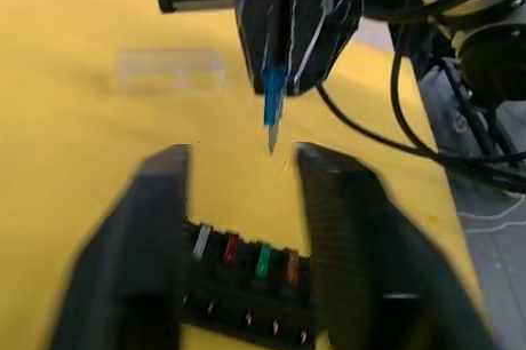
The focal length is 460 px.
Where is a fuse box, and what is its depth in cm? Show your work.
Pixel: (253, 292)
Endpoints: (235, 336), (263, 243)
Size in pixels = √((263 − 235)² + (336 − 243)²) = 97 px
Real size ≈ 4.8 cm
Depth = focal length × real size ÷ size in pixels = 460 × 4.8 ÷ 97 = 22.8 cm
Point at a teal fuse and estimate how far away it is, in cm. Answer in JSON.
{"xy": [273, 95], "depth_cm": 10.4}
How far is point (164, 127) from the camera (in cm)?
34.7
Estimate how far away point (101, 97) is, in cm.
36.0
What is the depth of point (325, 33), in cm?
11.5
